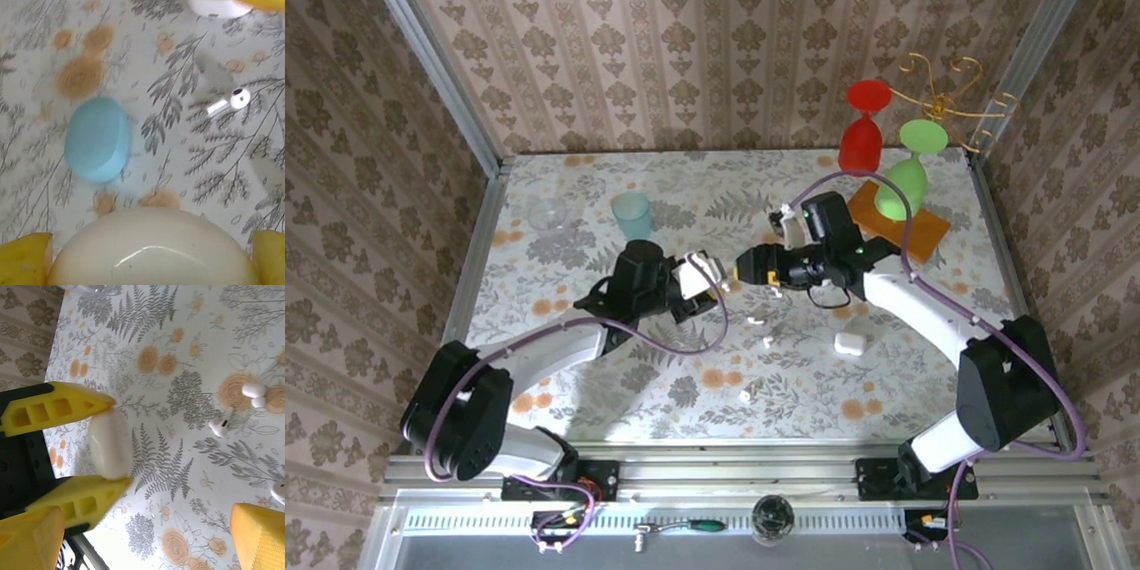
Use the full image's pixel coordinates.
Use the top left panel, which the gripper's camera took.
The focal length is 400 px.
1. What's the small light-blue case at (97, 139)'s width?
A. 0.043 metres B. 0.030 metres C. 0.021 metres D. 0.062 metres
A
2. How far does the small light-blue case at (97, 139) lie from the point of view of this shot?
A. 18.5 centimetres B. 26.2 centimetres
B
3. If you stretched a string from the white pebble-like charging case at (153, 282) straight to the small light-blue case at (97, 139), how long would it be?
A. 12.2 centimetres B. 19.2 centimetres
B
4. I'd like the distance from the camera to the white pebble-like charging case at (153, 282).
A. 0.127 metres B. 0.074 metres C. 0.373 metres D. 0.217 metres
B
